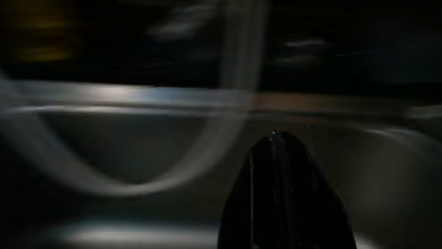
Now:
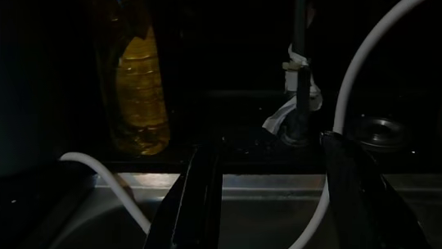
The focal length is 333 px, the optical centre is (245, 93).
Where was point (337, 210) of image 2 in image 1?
on the gripper
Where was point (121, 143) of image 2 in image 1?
[11, 47]
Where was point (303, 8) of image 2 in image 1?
out of view
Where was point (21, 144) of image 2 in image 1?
out of view
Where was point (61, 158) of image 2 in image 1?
out of view
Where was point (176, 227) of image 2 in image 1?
on the gripper
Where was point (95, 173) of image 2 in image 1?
out of view
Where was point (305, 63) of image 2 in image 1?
out of view
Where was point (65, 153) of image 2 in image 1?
out of view
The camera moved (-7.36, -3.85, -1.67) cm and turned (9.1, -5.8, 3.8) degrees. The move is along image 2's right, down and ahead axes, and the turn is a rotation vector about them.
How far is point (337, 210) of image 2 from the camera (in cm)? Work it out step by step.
Same point in image 1: it moves with the camera, so can't triangulate
Depth ≈ 8.8 cm
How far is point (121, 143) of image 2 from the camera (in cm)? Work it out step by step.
Same point in image 1: (11, 47)
Lens distortion: small
Corrected for the turn = (11, 47) rotated by (-9.1, 5.8, -3.8) degrees = (59, 115)
Shift in x = 59 - 121 = -62 px
Pixels from centre = 59 - 245 = -186 px
Depth = (focal length * move right - pixels from centre * move ahead) / shift = (333 * (-7.36) - (-186) * (-1.67)) / (-62) = (-2450.88 - 310.62) / (-62) = -2761.5 / (-62) = 44.5 cm
